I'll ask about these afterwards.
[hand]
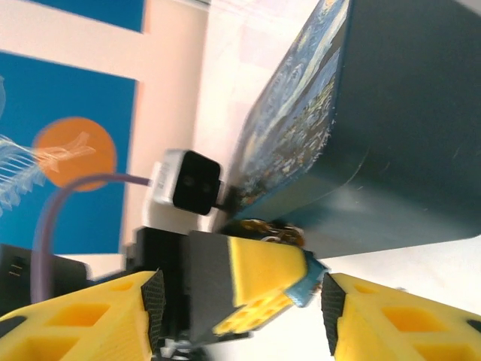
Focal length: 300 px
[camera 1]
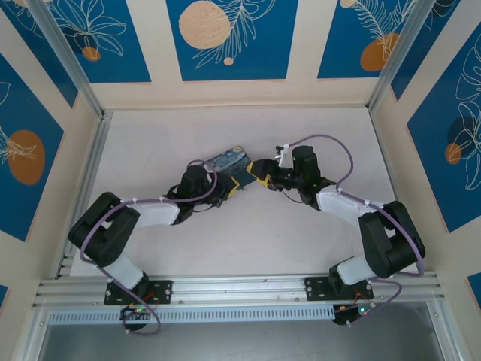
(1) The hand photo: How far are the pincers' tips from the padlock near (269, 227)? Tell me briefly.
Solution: Estimated at 7.2 cm.
